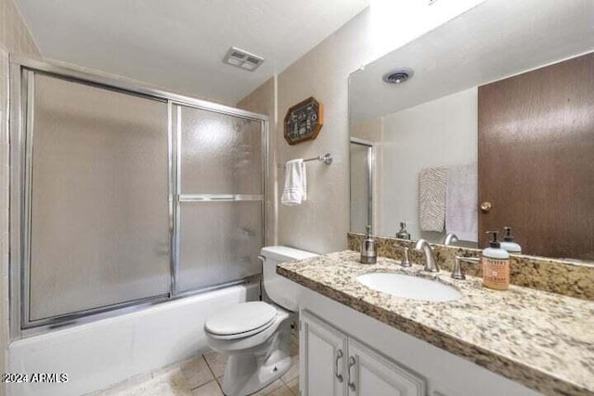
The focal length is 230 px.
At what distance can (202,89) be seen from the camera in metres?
2.22

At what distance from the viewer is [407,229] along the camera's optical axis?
1110mm

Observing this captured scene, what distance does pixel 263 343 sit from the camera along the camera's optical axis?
1277mm

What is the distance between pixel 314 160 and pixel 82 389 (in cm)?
182

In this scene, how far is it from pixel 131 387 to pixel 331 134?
1860mm

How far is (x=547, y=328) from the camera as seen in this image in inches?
20.1

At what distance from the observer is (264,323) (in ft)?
4.14

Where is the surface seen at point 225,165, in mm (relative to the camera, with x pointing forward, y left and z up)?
(1838, 564, 255)

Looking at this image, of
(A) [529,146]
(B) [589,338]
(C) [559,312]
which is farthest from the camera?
(A) [529,146]

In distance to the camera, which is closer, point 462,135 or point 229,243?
point 462,135

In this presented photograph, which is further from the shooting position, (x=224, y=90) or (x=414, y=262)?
(x=224, y=90)

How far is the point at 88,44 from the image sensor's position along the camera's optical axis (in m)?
1.56

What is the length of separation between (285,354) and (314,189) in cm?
106

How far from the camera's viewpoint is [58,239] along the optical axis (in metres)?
1.26

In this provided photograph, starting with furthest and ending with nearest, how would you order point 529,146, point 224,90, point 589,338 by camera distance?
1. point 224,90
2. point 529,146
3. point 589,338

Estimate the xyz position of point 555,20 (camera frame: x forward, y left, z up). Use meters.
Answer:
(0.76, -0.84, 0.58)

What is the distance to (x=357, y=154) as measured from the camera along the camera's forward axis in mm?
1319

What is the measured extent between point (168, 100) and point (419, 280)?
70.3 inches

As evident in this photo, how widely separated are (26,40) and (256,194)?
1640 millimetres

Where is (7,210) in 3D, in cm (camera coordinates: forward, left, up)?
(110, 136, -6)

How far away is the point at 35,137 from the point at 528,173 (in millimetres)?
2150

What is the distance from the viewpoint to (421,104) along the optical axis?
3.49ft

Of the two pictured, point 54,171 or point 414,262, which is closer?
point 414,262
